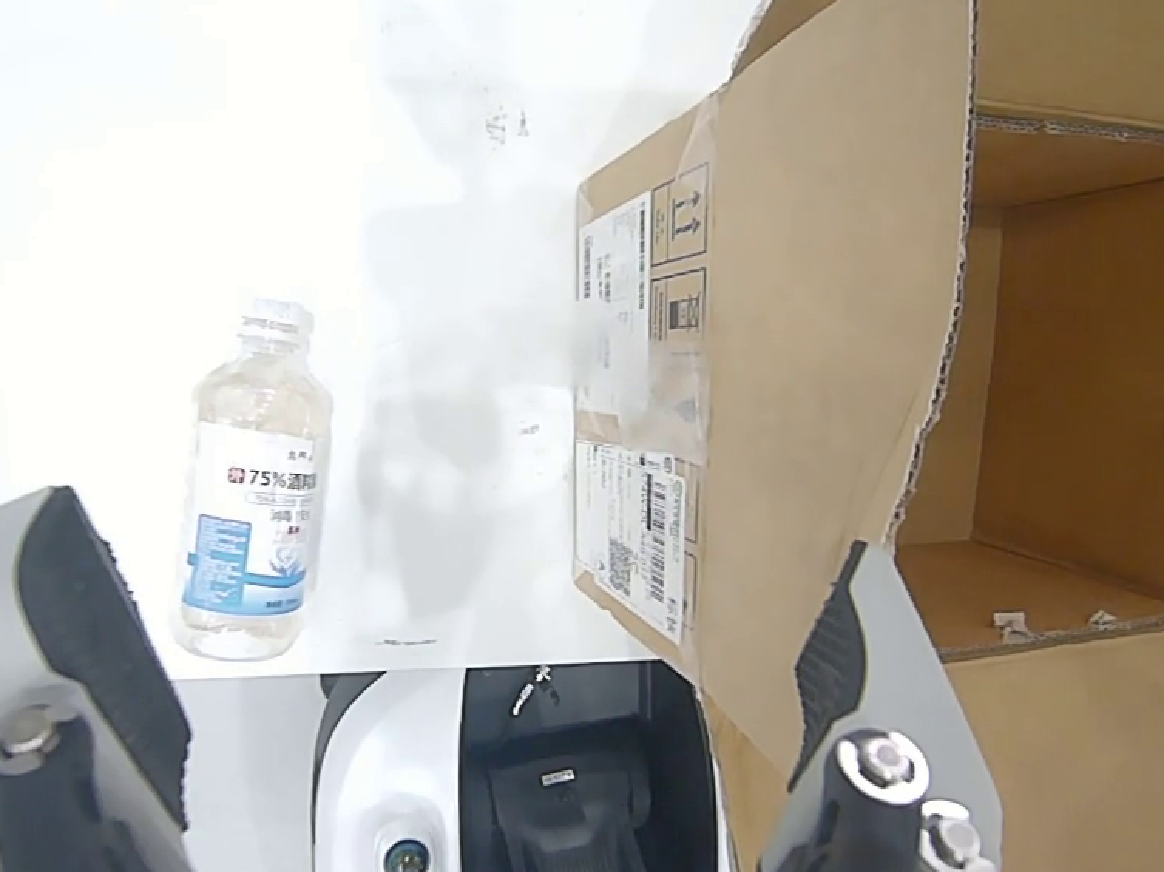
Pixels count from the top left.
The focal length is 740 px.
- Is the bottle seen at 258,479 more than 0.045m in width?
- Yep
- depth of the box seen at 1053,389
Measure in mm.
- 443mm, roughly.
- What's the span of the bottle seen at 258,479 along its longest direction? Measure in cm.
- 18.0cm.
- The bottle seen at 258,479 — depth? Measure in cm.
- 35.3cm.
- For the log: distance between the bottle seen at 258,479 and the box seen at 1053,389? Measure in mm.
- They're about 476mm apart.
